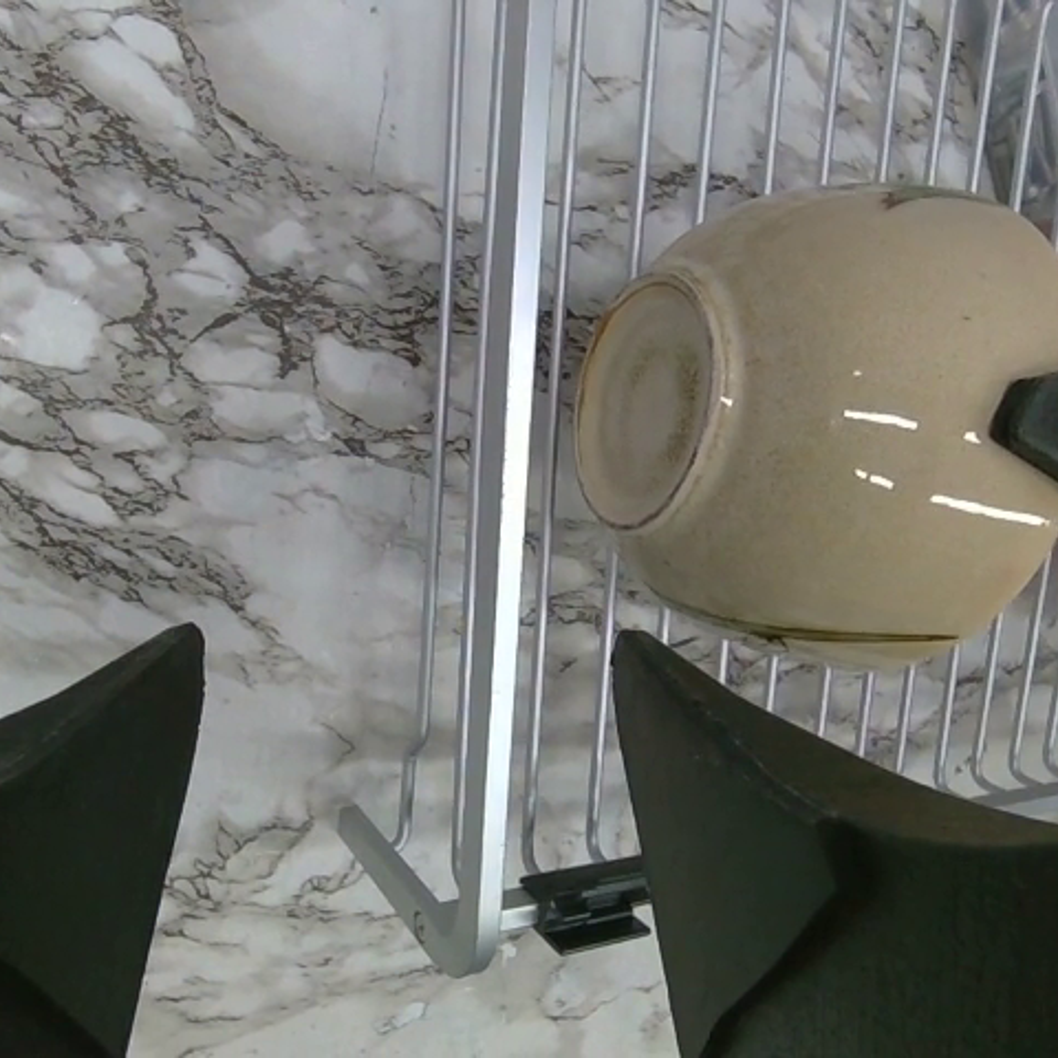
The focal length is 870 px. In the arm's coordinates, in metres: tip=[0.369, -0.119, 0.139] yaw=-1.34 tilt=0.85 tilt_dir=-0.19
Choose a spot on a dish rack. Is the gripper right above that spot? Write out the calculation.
Dish rack: at (1023, 721)
Spot straight below the gripper: (251, 560)
Gap right in the image ≈ 0.387 m
Gap up in the image ≈ -0.106 m
Image right, in the arm's axes = (cos(yaw), sin(yaw)) = (cos(-1.34), sin(-1.34)) = (0.229, -0.973)
Image up, in the arm's axes = (-sin(yaw), cos(yaw)) = (0.973, 0.229)
Move = gap right * image right + gap up * image up = 0.387 * (0.229, -0.973) + (-0.106) * (0.973, 0.229) = (-0.015, -0.401) m
Target = tip + move = (0.369, -0.119) + (-0.015, -0.401) = (0.354, -0.520) m
Distance to move = sqrt((-0.015)^2 + (-0.401)^2) = 0.401 m
Lined up (within 0.02 m)? 0.401 >= 0.02, so no
